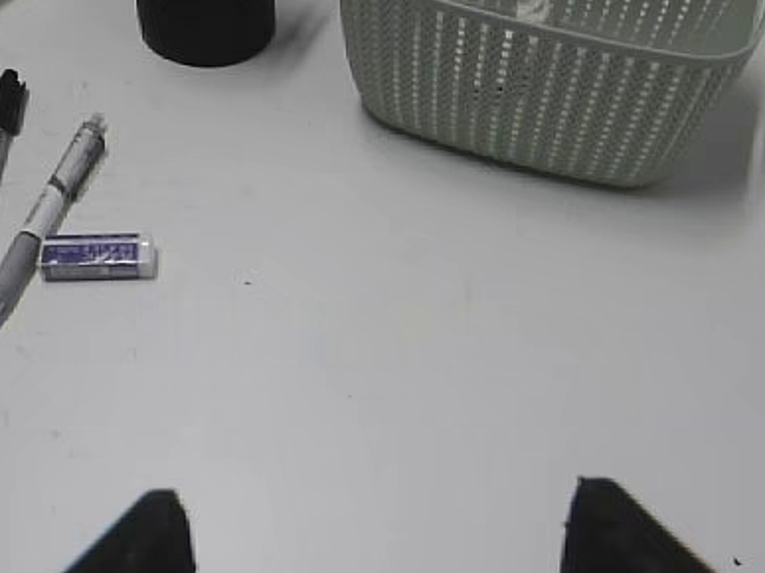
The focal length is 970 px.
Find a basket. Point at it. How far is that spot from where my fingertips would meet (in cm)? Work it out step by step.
Where the fingertips would meet: at (384, 562), depth ≈ 12.1 cm
Basket: at (558, 48), depth ≈ 42.7 cm
Ahead = object depth - fingertip depth = 42.7 - 12.1 = 30.6 cm
Right of the fingertips ≈ 7.3 cm
Down from the fingertips ≈ -16.2 cm
Straight-line distance = sqrt(ahead^2 + right^2 + down^2) = sqrt(30.6^2 + 7.3^2 + (-16.2)^2) = 35.4 cm
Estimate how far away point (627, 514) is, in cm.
10.9
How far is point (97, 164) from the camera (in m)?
0.482
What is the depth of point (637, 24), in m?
0.554
